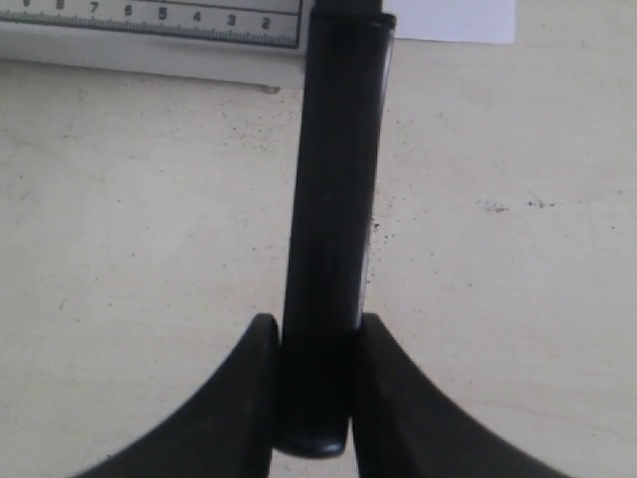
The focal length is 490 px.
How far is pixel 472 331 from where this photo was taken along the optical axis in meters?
0.178

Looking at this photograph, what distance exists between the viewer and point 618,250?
179mm

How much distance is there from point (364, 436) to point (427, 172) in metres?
0.104

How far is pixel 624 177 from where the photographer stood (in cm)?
18.0

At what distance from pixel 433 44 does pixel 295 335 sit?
12.5cm

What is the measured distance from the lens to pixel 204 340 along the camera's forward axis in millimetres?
178

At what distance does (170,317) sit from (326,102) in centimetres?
10.7

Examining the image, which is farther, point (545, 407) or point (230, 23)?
point (545, 407)

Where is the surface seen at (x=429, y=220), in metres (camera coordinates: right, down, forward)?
(0.041, 0.001, 0.179)

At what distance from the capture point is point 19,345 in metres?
0.177

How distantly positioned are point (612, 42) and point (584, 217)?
2.58 inches

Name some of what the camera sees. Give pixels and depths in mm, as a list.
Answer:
- blade (333,199): 110 mm

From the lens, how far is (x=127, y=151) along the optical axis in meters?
0.181

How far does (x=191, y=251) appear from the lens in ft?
0.587

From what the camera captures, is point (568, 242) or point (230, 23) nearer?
point (230, 23)

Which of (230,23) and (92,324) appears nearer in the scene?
(230,23)

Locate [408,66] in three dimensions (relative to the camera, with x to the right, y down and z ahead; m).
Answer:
(0.034, -0.056, 0.182)

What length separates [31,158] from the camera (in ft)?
0.592
